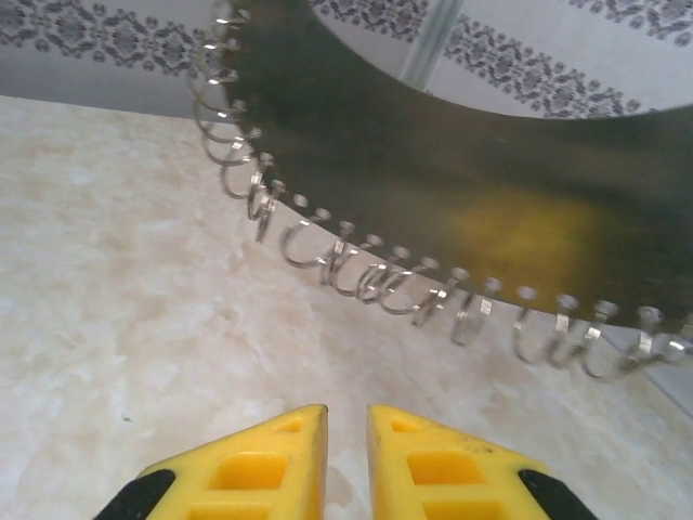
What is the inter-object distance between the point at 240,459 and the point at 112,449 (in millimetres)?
216

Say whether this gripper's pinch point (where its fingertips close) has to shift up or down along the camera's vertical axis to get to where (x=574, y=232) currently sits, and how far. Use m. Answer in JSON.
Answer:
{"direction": "up", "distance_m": 0.043}

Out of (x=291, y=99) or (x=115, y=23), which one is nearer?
(x=291, y=99)

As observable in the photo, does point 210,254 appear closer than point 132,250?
No

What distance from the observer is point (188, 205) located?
17.34 inches

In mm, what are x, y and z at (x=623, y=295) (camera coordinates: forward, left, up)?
(106, -69, -8)

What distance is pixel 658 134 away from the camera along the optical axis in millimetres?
92

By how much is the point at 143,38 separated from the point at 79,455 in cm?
53.6

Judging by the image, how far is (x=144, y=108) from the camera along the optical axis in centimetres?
61.6

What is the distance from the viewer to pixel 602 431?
0.393 metres

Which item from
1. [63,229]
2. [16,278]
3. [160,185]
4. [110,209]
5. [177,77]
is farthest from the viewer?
[177,77]

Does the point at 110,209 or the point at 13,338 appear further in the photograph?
the point at 110,209

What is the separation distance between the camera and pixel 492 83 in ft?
2.246

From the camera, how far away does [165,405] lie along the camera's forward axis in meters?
0.269

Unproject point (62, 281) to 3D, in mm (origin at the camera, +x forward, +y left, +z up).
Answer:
(314, 211, -12)

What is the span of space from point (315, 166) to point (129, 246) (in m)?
0.291

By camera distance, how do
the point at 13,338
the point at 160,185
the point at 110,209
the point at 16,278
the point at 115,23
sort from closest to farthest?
the point at 13,338 < the point at 16,278 < the point at 110,209 < the point at 160,185 < the point at 115,23

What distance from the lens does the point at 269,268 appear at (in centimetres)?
40.9

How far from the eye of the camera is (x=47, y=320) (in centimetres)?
28.5

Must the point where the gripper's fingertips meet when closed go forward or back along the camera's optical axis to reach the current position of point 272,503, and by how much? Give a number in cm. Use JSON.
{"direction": "back", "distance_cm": 3.5}

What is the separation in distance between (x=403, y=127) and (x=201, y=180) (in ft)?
1.358

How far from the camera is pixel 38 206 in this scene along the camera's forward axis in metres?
0.364

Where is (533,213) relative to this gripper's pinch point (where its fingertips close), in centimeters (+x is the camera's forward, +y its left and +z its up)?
(1.6, -4.8, 4.8)

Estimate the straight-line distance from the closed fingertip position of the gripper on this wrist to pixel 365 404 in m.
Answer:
0.243

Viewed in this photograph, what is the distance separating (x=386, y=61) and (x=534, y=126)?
0.736m

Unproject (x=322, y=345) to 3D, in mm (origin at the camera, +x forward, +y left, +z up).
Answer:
(356, 21, -67)

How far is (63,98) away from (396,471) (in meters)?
0.675
